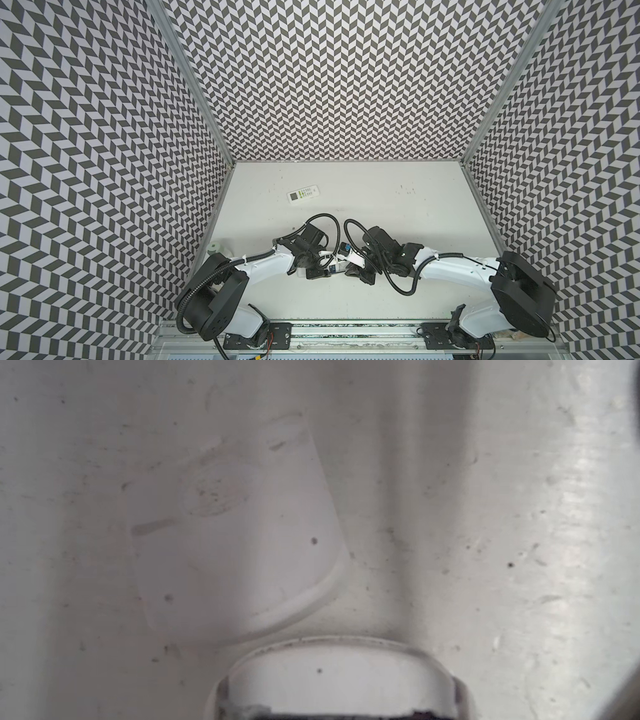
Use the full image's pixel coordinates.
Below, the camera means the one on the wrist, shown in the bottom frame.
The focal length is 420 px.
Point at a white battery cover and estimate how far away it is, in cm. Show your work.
Location: (236, 545)
Endpoints: (133, 568), (333, 501)
Size in pixels = √((333 − 133)² + (568 − 501)²) = 211 px
Physical size ≈ 5.2 cm
Distance = focal length × physical size / size in pixels = 420 × 5.2 / 211 = 10.4 cm
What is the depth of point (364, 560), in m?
0.100
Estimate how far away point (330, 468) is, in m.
0.101
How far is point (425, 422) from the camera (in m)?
0.100
